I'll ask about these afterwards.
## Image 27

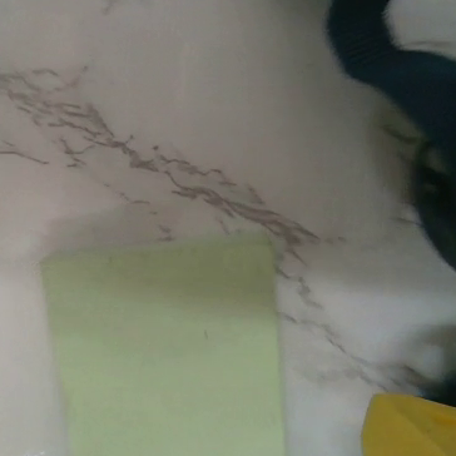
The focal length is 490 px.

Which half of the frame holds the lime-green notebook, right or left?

left

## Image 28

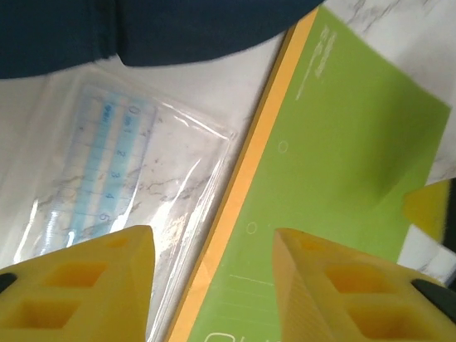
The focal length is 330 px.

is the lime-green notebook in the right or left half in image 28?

right

